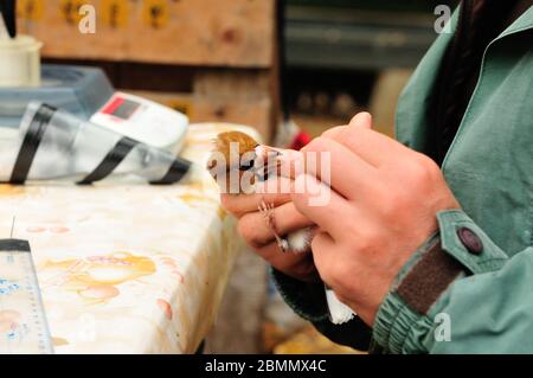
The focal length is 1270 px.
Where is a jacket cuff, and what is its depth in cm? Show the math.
Pixel: (432, 282)
Edge pixels: (378, 351), (476, 225)
Span in pixels = sqrt((476 - 378)^2 + (351 - 225)^2) = 160 px
Real span ≈ 8.5 cm
Depth = focal length * real span / span in pixels = 1270 * 8.5 / 160 = 67.5 cm
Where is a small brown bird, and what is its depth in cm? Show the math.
Pixel: (248, 174)
Edge pixels: (222, 134), (347, 319)
Span in pixels = sqrt((347 - 222)^2 + (319 - 134)^2) = 223 px
Real span ≈ 13.3 cm
Depth = focal length * real span / span in pixels = 1270 * 13.3 / 223 = 75.7 cm
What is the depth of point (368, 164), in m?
0.69
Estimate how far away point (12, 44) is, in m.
1.00
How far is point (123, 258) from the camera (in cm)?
79.0
